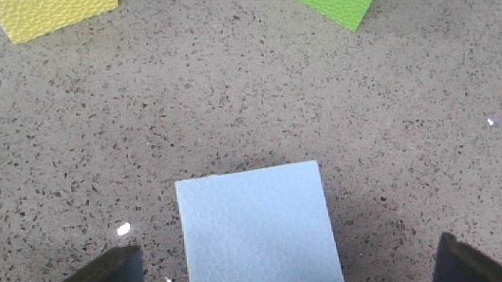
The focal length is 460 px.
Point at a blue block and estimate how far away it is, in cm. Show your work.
Location: (260, 246)
Opposite edges: (186, 258), (332, 229)
Span in pixels = sqrt((332 - 186)^2 + (258 - 229)^2) = 149 px
Real span ≈ 5.9 cm
Distance = focal length * real span / span in pixels = 460 * 5.9 / 149 = 18.2 cm
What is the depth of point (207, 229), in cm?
18.2
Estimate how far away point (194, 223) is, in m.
0.182
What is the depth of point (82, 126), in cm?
24.7
